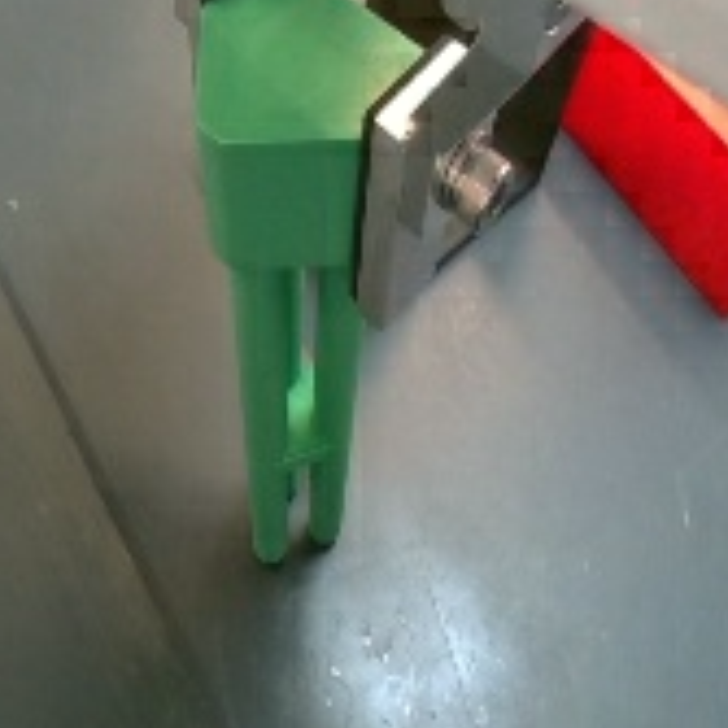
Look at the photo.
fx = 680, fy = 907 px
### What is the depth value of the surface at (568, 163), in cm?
33.7

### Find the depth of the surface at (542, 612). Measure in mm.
245

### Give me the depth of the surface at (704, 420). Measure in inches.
11.3

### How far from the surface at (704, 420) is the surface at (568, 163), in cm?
10.8

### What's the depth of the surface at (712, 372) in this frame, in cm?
29.6

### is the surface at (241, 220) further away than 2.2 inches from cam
yep

